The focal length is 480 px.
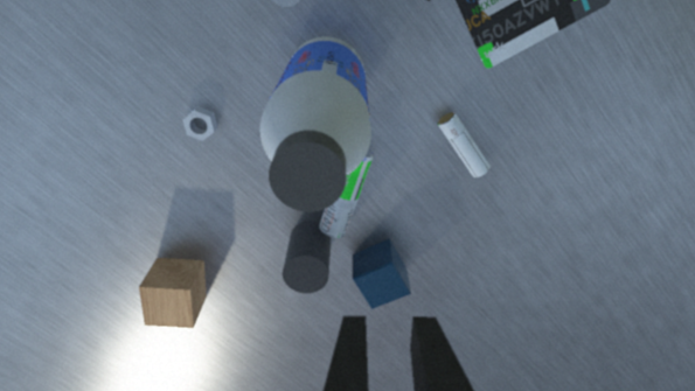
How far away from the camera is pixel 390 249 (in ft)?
1.227

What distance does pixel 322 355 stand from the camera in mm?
448

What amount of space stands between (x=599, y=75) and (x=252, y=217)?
0.889 ft

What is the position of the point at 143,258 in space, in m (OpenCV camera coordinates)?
(-0.168, 0.052, 0.399)

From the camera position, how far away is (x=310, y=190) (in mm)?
189

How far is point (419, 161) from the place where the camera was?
357mm

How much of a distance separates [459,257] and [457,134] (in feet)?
0.375

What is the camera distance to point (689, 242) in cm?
38.8

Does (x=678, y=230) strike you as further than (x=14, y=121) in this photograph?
Yes

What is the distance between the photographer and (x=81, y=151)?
0.356m

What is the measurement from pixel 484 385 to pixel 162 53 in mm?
404

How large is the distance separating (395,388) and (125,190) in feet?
0.995

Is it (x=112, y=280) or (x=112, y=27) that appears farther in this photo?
(x=112, y=280)

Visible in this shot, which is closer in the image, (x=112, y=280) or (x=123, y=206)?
(x=123, y=206)

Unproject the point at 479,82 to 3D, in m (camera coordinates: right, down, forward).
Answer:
(0.091, -0.078, 0.330)

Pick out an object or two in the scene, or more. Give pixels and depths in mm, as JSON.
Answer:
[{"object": "card", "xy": [523, 13], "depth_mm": 308}, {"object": "nut", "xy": [197, 131], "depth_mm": 342}, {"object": "block", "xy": [380, 274], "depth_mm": 363}, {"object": "bottle", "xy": [315, 124], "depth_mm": 199}, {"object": "battery", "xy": [345, 207], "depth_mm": 352}, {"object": "cylinder", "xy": [307, 258], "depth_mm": 340}]

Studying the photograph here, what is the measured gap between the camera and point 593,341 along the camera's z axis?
0.439 m

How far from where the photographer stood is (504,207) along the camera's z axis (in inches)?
14.75
